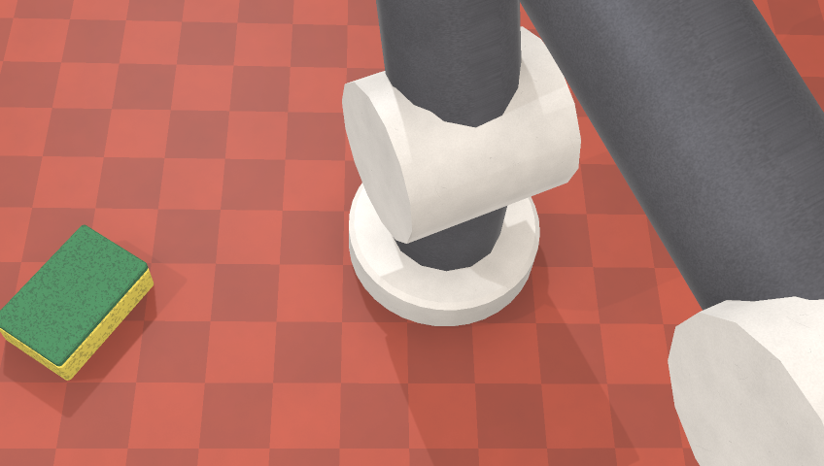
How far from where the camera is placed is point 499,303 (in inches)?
29.32

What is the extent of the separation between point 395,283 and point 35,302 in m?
0.251

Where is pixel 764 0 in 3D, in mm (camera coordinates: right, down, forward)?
(322, -213, 937)

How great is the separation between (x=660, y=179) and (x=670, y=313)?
1.231 feet

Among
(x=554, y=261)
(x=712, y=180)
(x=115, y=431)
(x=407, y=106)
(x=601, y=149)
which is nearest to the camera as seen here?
(x=712, y=180)

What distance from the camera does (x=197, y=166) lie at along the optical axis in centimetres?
81.4

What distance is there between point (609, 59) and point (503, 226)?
0.350m

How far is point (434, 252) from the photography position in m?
0.719

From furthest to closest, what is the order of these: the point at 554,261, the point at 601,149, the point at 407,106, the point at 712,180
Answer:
the point at 601,149 > the point at 554,261 > the point at 407,106 > the point at 712,180

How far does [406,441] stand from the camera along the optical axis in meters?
0.708

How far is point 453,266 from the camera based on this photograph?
2.407ft

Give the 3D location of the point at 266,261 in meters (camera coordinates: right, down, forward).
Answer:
(-0.110, 0.022, 0.774)

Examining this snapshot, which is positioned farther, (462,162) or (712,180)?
(462,162)

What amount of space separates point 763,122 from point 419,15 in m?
0.227

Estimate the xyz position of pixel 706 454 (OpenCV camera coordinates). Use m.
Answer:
(0.128, 0.096, 0.443)

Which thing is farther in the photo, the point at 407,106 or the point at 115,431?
the point at 115,431

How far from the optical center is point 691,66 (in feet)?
1.317

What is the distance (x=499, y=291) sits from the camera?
2.404 feet

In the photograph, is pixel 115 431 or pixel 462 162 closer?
pixel 462 162

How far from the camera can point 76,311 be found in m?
0.710

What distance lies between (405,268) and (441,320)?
4.6cm

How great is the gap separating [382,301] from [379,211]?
92mm

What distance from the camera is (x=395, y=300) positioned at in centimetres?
73.4
